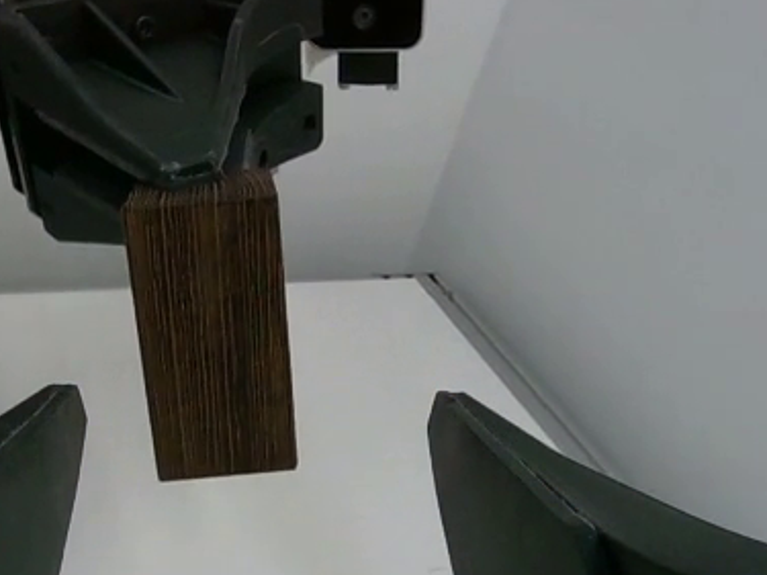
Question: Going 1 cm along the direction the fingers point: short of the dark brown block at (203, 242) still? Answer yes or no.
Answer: yes

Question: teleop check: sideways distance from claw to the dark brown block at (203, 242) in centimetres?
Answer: left by 0.9

